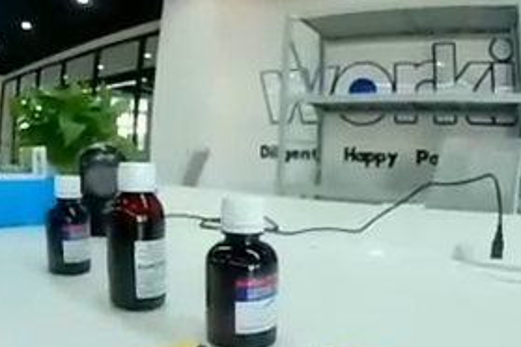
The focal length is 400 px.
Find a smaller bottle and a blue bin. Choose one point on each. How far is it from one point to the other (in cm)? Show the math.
Smaller bottle: at (243, 262), depth ≈ 23.3 cm
Blue bin: at (6, 200), depth ≈ 50.6 cm
Offset across the image ≈ 39.9 cm
Depth offset = 50.6 - 23.3 = 27.3 cm
Distance = sqrt(offset across the image^2 + depth offset^2) = sqrt(39.9^2 + 27.3^2) = 48.3 cm
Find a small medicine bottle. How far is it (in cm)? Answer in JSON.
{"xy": [135, 213], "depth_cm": 27.8}
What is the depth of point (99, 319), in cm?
25.5
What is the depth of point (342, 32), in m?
2.746
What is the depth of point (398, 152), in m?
2.710
